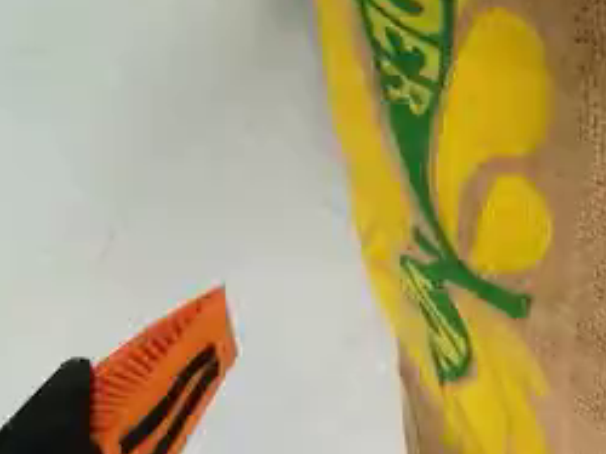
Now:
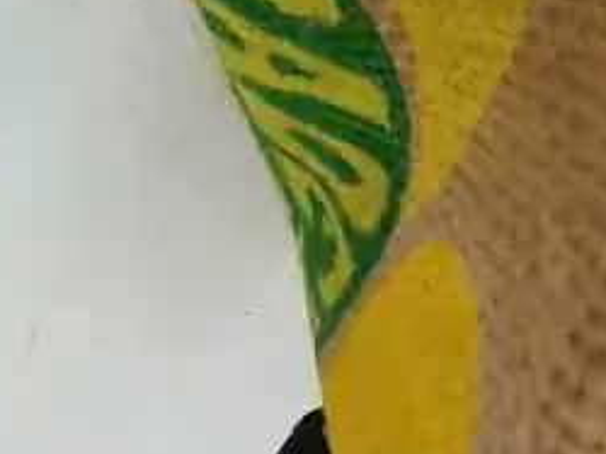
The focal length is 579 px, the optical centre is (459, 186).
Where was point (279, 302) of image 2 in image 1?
[300, 220]
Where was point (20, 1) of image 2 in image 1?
out of view
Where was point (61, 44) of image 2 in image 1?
[141, 6]
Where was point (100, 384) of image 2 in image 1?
[155, 288]
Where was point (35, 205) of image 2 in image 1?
[113, 133]
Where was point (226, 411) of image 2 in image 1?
[255, 315]
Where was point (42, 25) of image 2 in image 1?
out of view
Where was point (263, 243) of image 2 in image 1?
[288, 170]
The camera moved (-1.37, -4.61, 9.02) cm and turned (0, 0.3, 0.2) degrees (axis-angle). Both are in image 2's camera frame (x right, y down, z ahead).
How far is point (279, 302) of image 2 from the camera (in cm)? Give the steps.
Match in image 1: (300, 220)
Lens distortion: small
With the camera's turn undone = (300, 220) rotated by (0, -0.3, -0.2) degrees = (297, 221)
Shift in y = 221 − 302 = -81 px
Pixels from centre = 221 − 186 = 35 px
Depth = (focal length × move down − pixels from centre × move ahead) / shift = (579 × (-4.61) − 35 × 9.02) / (-81) = (-2669.19 − 315.7) / (-81) = -2984.89 / (-81) = 36.9 cm
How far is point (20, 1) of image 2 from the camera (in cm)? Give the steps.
Match in image 1: out of view, so can't triangulate
Depth by eye ≈ 26.8 cm
